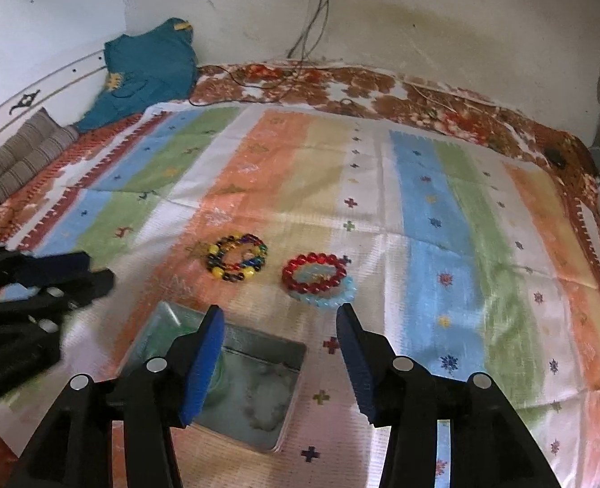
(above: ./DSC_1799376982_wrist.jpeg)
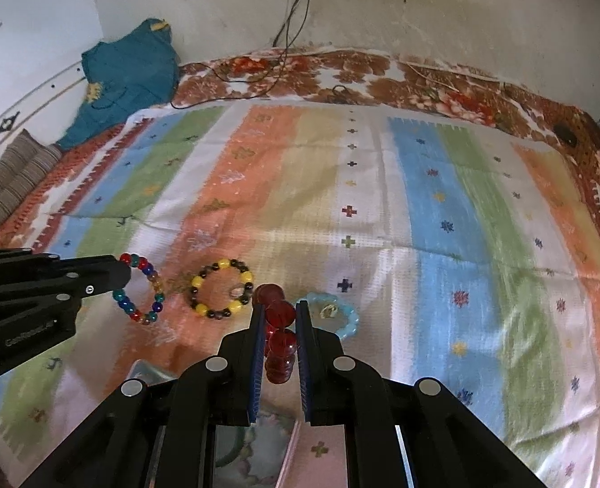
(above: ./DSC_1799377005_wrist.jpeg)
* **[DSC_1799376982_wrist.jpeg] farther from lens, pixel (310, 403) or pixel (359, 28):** Pixel (359, 28).
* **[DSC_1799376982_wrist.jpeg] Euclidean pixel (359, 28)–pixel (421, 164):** 60.3 centimetres.
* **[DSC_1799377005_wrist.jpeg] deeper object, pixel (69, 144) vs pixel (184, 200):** Pixel (69, 144).
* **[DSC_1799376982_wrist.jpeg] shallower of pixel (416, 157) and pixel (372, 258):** Pixel (372, 258).
